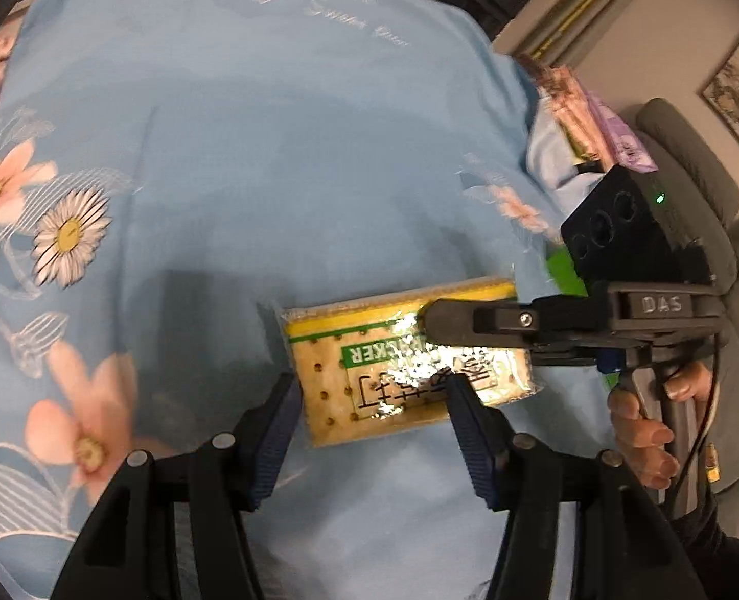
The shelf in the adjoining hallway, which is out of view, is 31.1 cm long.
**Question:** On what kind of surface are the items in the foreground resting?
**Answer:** A blue floral cloth.

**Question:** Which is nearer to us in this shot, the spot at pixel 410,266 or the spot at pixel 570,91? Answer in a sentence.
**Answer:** In the comparison between the spot at pixel 410,266 and the spot at pixel 570,91, the closer to the camera is the spot at pixel 410,266.

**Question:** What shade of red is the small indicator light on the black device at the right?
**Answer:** The light is green, not red.

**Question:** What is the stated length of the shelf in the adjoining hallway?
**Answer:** 31.1 cm.

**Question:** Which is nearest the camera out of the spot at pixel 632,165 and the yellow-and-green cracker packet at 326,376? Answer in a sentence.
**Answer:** Between the yellow-and-green cracker packet at 326,376 and the spot at pixel 632,165, the nearer to the camera turns out to be the yellow-and-green cracker packet at 326,376.

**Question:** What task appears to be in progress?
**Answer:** Grippers appear to be grasping or handling a packet of crackers.

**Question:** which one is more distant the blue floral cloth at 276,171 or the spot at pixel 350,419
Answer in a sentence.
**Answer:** Measured from the camera, the farther of the blue floral cloth at 276,171 and the spot at pixel 350,419 is the blue floral cloth at 276,171.

